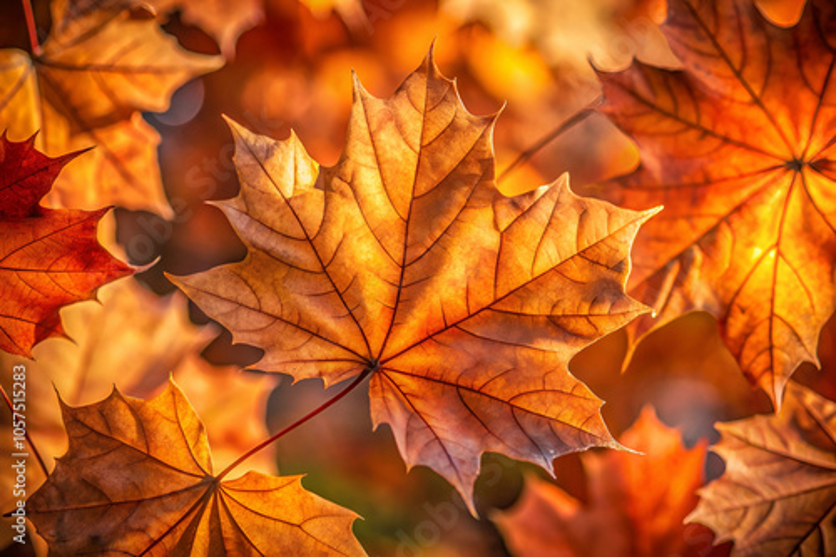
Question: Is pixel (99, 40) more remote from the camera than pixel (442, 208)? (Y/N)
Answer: Y

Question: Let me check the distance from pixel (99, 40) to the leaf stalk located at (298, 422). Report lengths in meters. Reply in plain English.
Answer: About 0.140 meters apart.

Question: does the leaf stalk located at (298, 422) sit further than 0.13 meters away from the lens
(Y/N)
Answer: Y

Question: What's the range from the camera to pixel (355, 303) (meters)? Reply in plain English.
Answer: 0.189 meters or so.

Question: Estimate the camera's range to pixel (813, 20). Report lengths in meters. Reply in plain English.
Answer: It's 0.202 meters away.

